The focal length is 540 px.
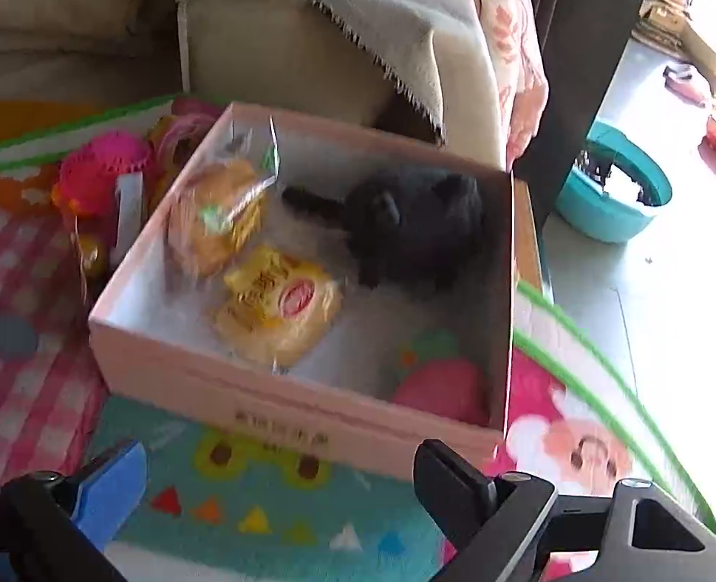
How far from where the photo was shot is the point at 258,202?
31.7 cm

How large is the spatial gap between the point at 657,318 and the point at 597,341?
228 mm

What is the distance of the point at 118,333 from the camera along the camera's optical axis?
0.230 metres

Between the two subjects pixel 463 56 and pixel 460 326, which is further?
pixel 463 56

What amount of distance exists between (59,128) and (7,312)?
202 millimetres

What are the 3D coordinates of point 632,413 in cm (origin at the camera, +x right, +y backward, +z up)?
(19.9, -35.4, -8.4)

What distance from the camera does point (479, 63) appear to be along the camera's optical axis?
39.6cm

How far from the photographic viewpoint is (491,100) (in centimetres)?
42.3

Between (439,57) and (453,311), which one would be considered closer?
(453,311)

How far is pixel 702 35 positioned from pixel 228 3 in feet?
10.368

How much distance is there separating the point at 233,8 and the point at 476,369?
1.068ft

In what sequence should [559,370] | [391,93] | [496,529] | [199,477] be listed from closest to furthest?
[496,529], [199,477], [559,370], [391,93]

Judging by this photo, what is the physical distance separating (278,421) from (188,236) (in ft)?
0.367

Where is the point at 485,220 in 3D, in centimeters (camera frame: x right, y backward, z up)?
(8.1, -34.1, 4.4)

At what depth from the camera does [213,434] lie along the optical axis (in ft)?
0.908

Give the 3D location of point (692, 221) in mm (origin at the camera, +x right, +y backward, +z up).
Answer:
(1054, -1484, 222)

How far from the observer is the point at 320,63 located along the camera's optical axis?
1.373ft

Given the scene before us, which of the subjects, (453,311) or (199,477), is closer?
(199,477)

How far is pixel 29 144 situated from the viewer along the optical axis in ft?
1.328

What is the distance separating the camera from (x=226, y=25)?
1.312ft

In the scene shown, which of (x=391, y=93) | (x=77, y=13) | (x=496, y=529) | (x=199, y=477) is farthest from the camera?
(x=77, y=13)

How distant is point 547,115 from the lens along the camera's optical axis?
3.265 feet

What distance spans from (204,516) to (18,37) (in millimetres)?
703
